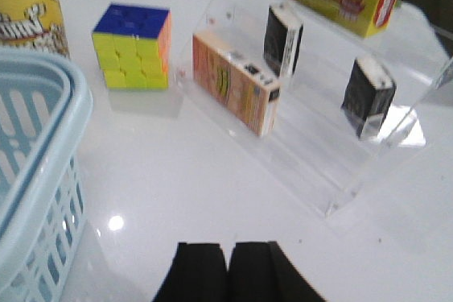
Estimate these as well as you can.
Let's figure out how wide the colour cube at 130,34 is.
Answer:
Maybe 10.4cm.
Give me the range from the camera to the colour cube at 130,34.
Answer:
It's roughly 52.0cm from the lens.
